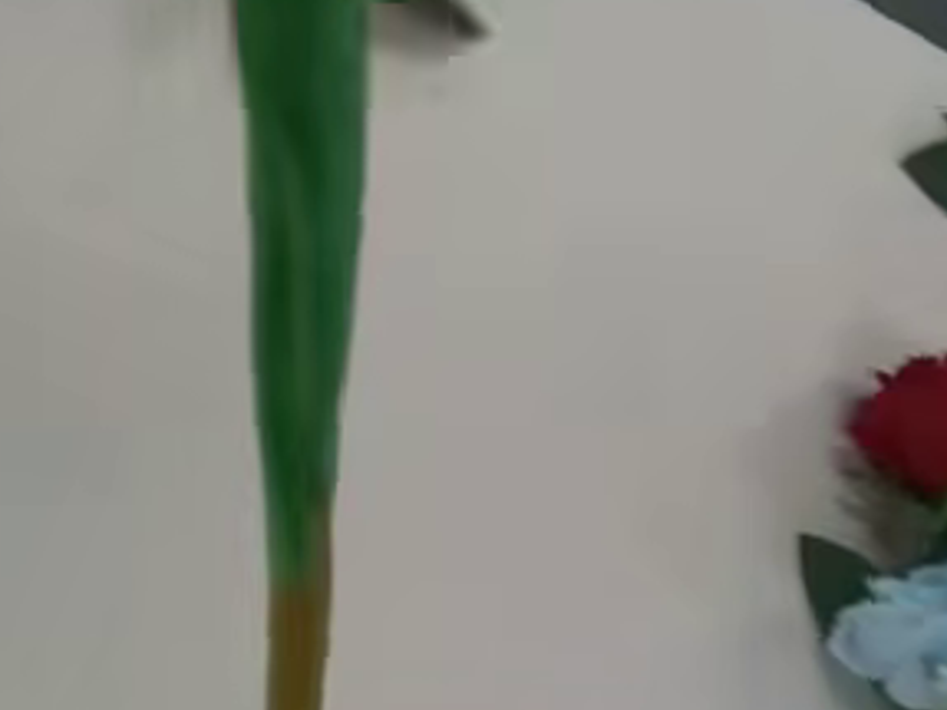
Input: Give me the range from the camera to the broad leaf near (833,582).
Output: 0.519 metres.
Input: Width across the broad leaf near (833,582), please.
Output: Around 0.027 metres, I'd say.
